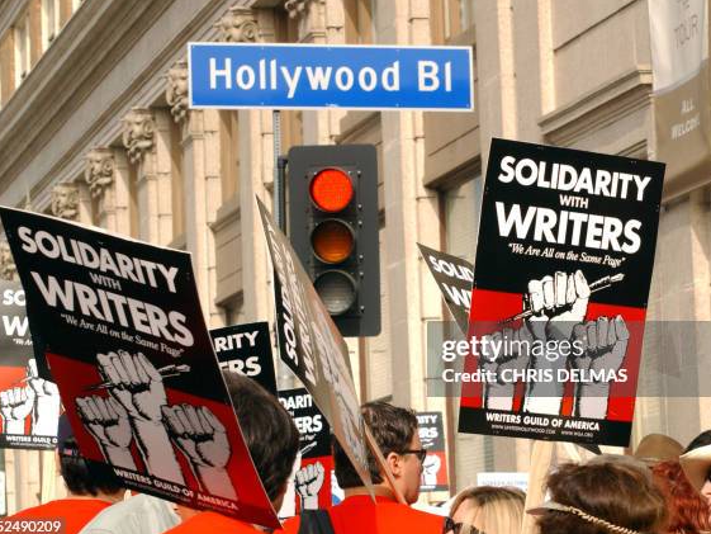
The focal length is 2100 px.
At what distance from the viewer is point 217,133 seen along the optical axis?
110 feet

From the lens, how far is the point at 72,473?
22.3ft

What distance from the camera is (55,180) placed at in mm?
45662

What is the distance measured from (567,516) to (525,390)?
11.5ft

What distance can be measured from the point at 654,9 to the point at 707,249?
78.1 inches

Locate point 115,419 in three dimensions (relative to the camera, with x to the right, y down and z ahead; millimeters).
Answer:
(-554, 352, 4848)

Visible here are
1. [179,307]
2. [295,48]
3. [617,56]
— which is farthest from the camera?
[617,56]

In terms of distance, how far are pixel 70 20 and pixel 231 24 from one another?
10924mm

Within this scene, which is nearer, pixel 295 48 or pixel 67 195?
pixel 295 48

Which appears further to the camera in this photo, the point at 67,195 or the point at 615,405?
the point at 67,195

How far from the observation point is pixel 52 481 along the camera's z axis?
1369 cm

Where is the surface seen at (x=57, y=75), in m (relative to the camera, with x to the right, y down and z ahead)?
(-6.20, -3.98, 43.63)

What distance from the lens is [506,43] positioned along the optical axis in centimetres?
2059

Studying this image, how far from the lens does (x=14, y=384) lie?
62.0ft

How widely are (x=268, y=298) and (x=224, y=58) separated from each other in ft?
58.8

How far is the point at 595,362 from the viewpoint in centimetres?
800

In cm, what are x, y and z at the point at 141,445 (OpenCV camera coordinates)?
(-49, 41, 484)

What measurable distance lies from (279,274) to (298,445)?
114 centimetres

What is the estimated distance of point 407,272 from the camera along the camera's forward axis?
2347 cm

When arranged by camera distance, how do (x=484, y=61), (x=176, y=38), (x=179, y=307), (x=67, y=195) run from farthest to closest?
(x=67, y=195) → (x=176, y=38) → (x=484, y=61) → (x=179, y=307)

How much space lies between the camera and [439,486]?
19.0 m

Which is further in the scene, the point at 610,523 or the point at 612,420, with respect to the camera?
the point at 612,420

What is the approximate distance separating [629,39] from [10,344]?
6.38 metres
